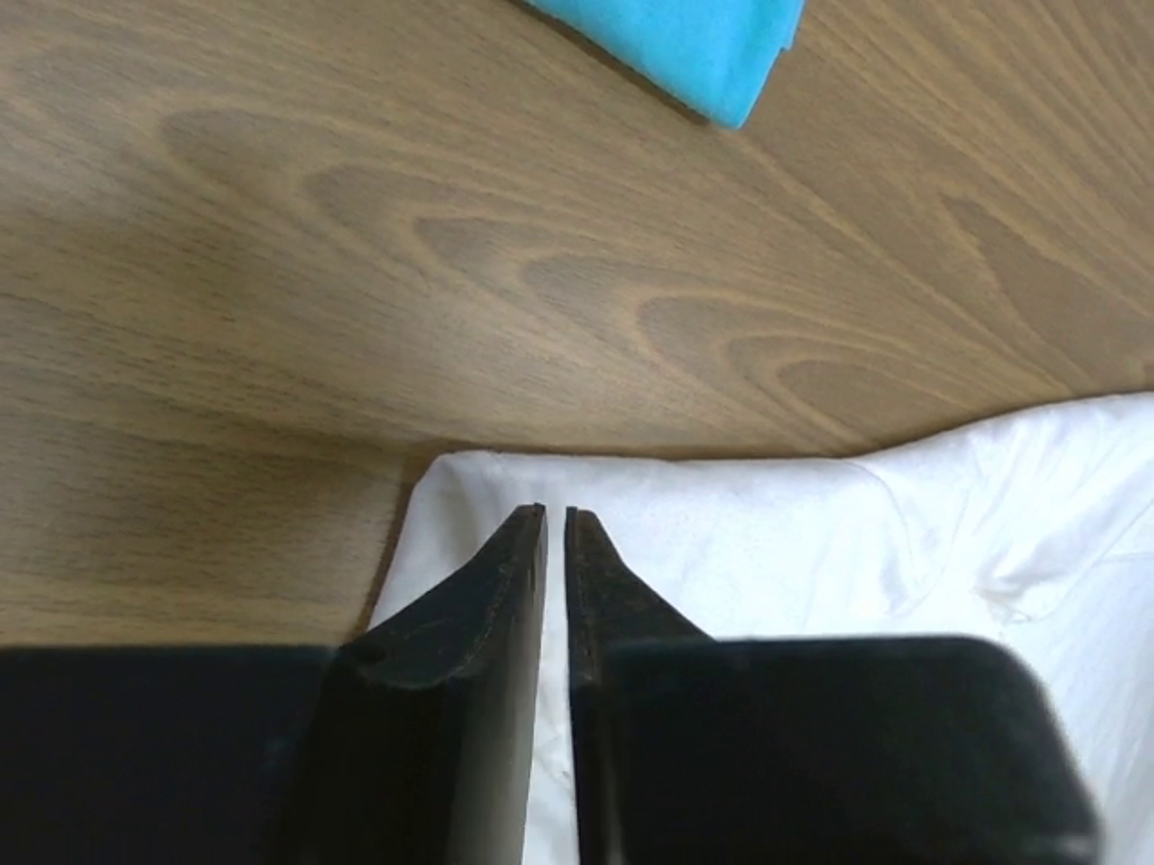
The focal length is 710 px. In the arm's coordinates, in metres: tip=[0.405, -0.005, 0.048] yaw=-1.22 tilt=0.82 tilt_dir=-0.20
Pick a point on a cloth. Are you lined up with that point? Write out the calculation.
Cloth: at (1003, 530)
Going straight down, the gripper lands at: (504, 489)
Offset right in the image ≈ 0.220 m
Offset up in the image ≈ -0.050 m
Image right, in the arm's axes = (cos(yaw), sin(yaw)) = (cos(-1.22), sin(-1.22)) = (0.344, -0.939)
Image up, in the arm's axes = (-sin(yaw), cos(yaw)) = (0.939, 0.344)
Move = offset right · image right + offset up · image up = 0.220 · (0.344, -0.939) + (-0.050) · (0.939, 0.344) = (0.029, -0.224) m
New position = tip + move = (0.405, -0.005) + (0.029, -0.224) = (0.434, -0.229) m
Length of the move = √(0.029² + (-0.224)²) = 0.226 m
Lined up (within 0.02 m)? 0.226 ≥ 0.02, so no
